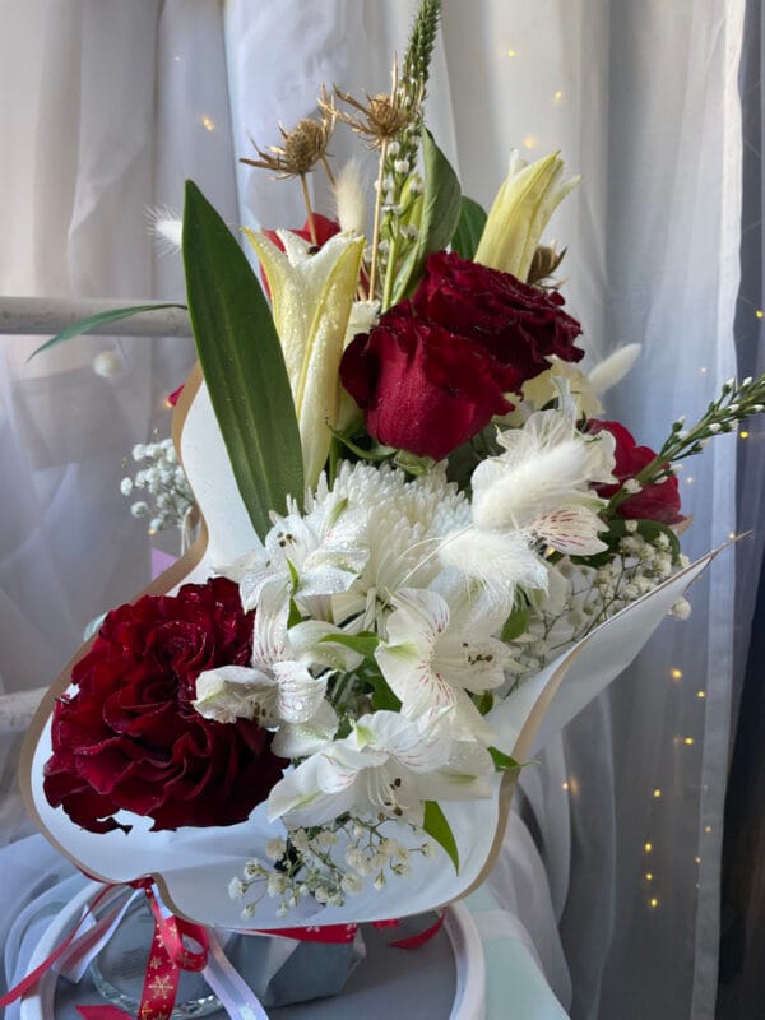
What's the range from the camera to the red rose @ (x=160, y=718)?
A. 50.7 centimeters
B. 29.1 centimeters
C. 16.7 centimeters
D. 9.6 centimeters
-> A.
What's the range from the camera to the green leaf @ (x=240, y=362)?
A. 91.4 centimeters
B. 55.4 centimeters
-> B.
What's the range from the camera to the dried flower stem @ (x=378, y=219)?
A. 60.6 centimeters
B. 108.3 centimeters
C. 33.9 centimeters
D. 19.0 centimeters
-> A.
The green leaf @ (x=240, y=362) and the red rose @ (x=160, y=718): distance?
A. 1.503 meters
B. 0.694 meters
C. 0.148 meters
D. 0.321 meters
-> C.
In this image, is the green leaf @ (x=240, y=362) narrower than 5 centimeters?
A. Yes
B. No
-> A.
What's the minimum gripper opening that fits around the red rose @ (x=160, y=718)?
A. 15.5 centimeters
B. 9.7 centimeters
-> B.
